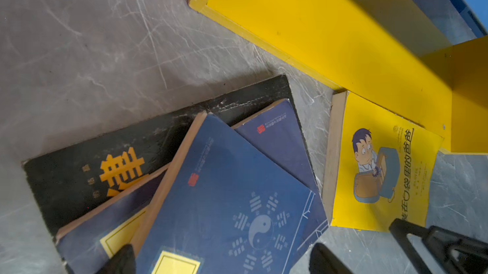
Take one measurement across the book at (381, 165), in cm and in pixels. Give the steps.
Physical size ≈ 14.2 cm
Edges: (374, 230), (388, 111)
Size in pixels = √((388 − 374)² + (230 − 111)²) = 120 px
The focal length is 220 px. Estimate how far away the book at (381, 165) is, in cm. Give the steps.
Distance = focal length × physical size / size in pixels = 220 × 14.2 / 120 = 26.0 cm
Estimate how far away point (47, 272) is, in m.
0.138
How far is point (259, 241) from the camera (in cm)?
17.0
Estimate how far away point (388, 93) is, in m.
0.313
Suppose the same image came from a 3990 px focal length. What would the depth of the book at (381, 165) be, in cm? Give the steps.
Distance = focal length × physical size / size in pixels = 3990 × 14.2 / 120 = 472.1 cm
